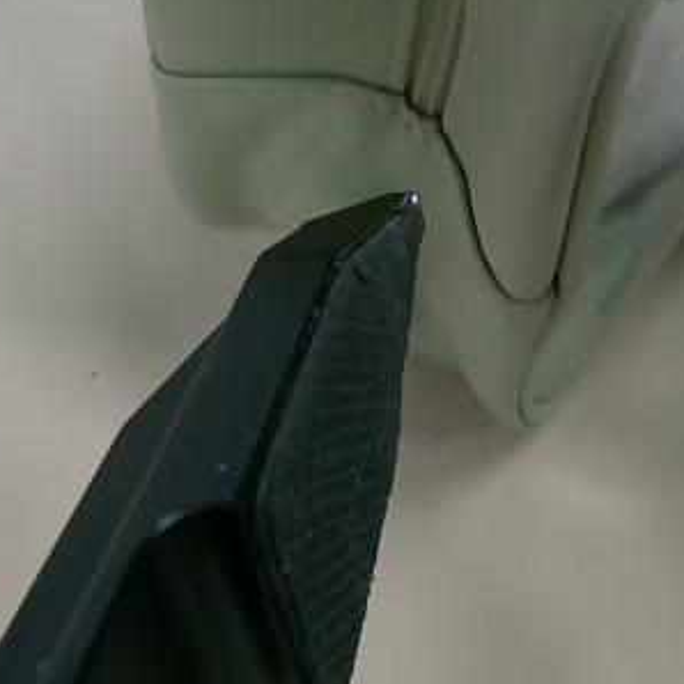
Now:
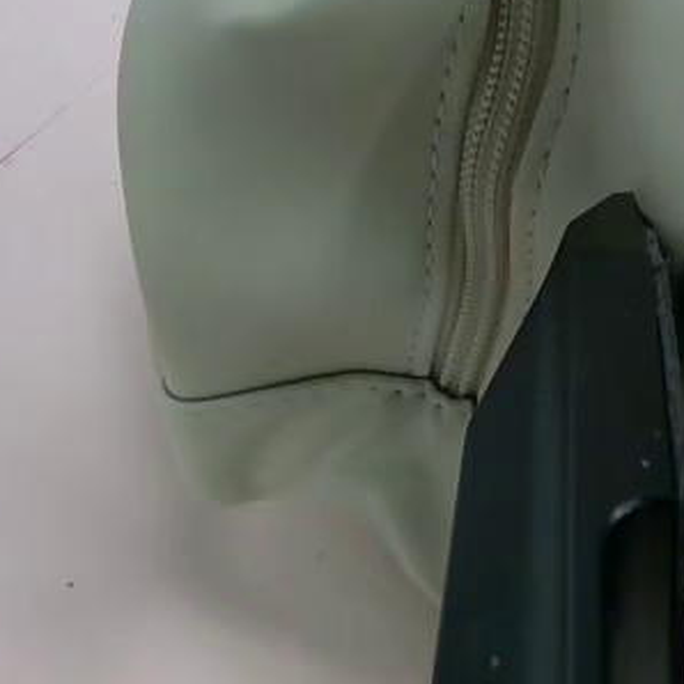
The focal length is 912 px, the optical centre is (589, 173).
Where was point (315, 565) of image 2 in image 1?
hidden
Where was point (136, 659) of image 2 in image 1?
hidden
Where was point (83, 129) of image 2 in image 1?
out of view
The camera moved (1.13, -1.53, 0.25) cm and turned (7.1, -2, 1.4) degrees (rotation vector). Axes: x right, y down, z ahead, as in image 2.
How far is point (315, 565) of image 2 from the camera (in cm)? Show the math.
Match in image 1: hidden, so can't triangulate
Depth by eye ~ 19.4 cm
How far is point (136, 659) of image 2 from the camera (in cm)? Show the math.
Match in image 1: hidden, so can't triangulate
Depth by eye ~ 18.0 cm
